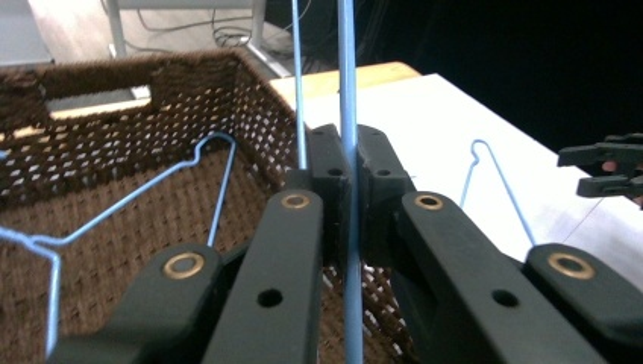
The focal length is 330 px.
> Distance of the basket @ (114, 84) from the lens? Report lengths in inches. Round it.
Close to 11 in.
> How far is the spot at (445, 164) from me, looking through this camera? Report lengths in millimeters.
It's roughly 500 mm from the lens.
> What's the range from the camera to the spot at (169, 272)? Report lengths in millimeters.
That's 61 mm.
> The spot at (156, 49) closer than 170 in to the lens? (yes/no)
yes
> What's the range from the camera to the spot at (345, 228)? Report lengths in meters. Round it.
0.09 m from the camera.
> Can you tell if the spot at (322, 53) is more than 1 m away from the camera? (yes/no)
yes
